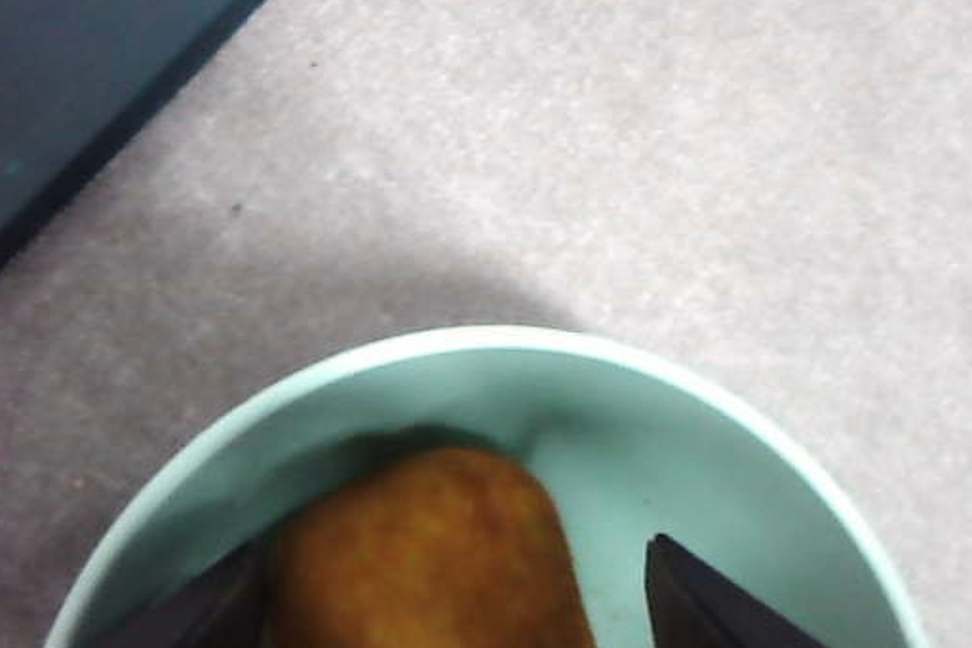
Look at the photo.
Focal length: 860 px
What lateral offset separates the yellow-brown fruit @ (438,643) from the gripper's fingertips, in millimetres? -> left 4 mm
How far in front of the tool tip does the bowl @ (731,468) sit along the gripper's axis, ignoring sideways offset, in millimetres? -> 11 mm
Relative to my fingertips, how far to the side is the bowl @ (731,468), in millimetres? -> right 40 mm
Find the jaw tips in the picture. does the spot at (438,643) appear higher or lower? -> lower
